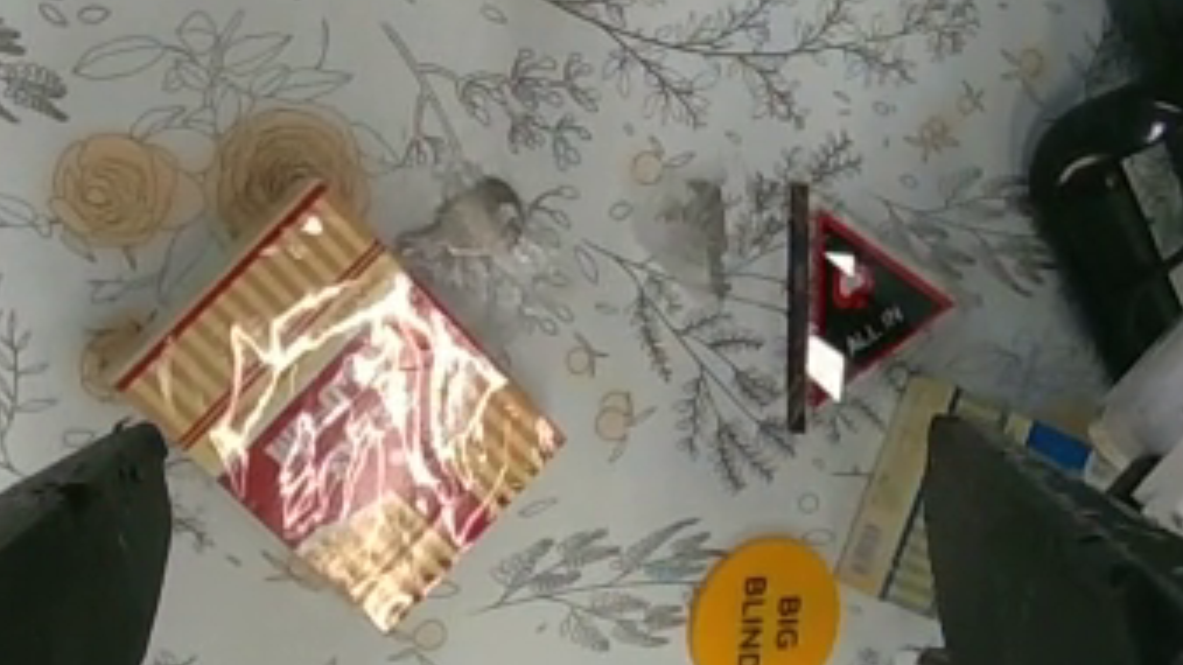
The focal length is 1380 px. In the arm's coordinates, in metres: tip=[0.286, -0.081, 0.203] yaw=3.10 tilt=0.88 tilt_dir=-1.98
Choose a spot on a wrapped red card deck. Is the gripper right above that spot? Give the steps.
Wrapped red card deck: pixel (337, 414)
Where the gripper would land: (241, 332)
Gap right in the picture ~ 0.022 m
Gap up in the picture ~ -0.020 m
Picture right, in the arm's axes = (cos(yaw), sin(yaw)) = (cos(3.10), sin(3.10)) = (-0.999, 0.042)
Picture up, in the arm's axes = (-sin(yaw), cos(yaw)) = (-0.042, -0.999)
Move = gap right * picture right + gap up * picture up = 0.022 * (-0.999, 0.042) + (-0.020) * (-0.042, -0.999) = (-0.021, 0.021) m
New position = tip + move = (0.286, -0.081) + (-0.021, 0.021) = (0.265, -0.060) m
Distance to move = sqrt((-0.021)**2 + 0.021**2) = 0.030 m
Lined up (within 0.02 m)? 0.030 >= 0.02, so no
